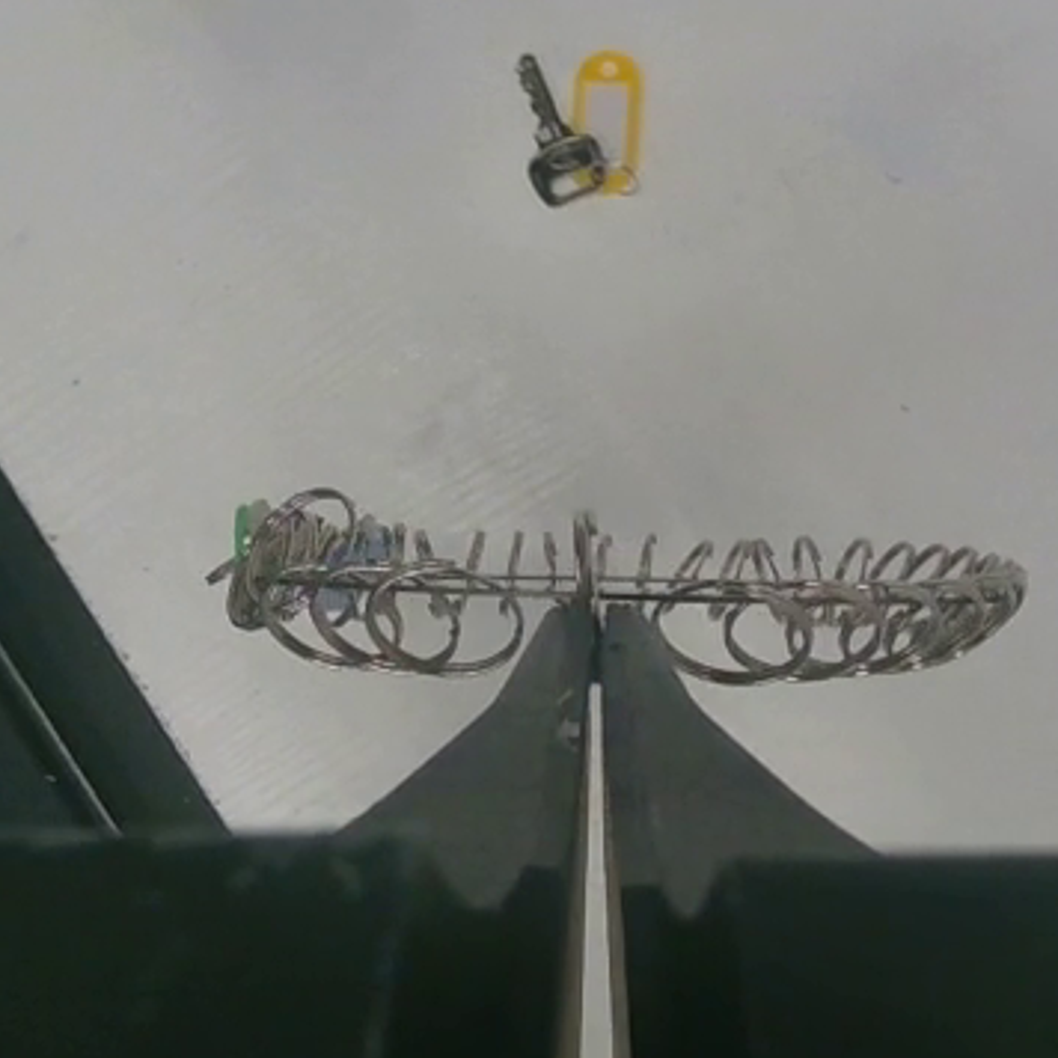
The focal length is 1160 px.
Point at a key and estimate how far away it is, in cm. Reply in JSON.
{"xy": [566, 170], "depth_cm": 38.6}
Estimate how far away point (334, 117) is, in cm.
38.4
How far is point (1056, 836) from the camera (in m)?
0.382
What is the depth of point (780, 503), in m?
0.384
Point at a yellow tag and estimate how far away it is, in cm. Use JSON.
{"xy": [607, 75], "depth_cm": 38.9}
